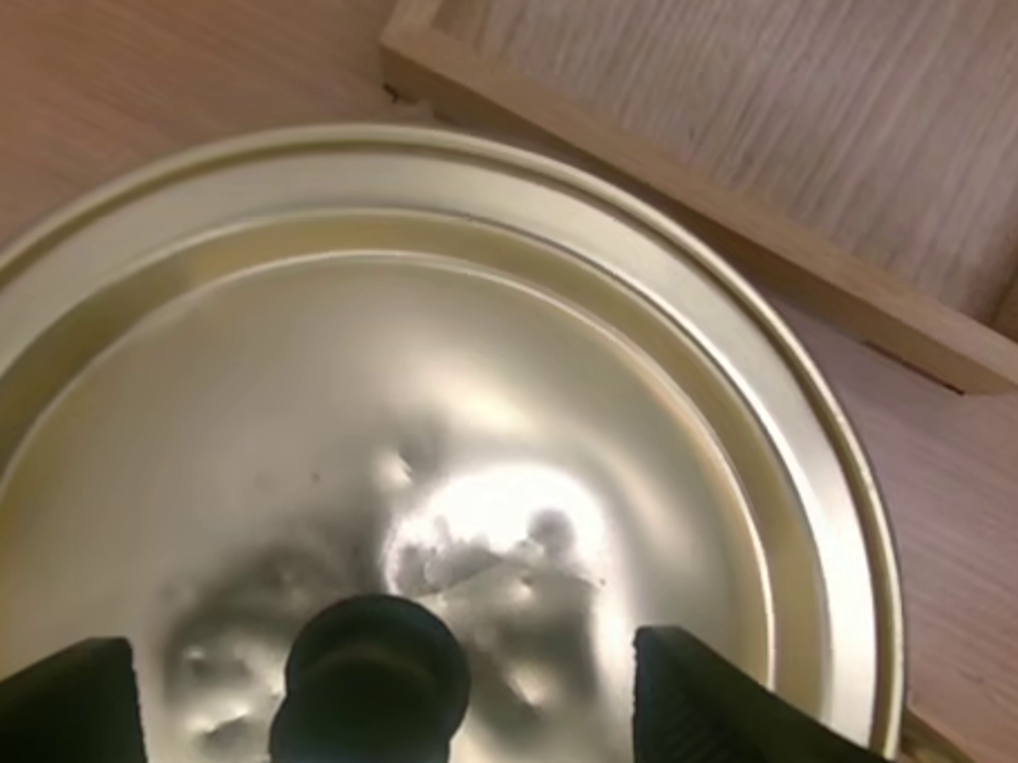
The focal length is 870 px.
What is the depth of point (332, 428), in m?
0.142
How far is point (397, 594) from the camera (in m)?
0.141
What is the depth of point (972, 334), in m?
0.189
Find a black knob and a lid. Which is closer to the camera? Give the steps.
Black knob: at (372, 705), depth ≈ 11.3 cm
Lid: at (540, 381), depth ≈ 14.1 cm
Compare the depths: 11.3 < 14.1
Closer to the camera: black knob
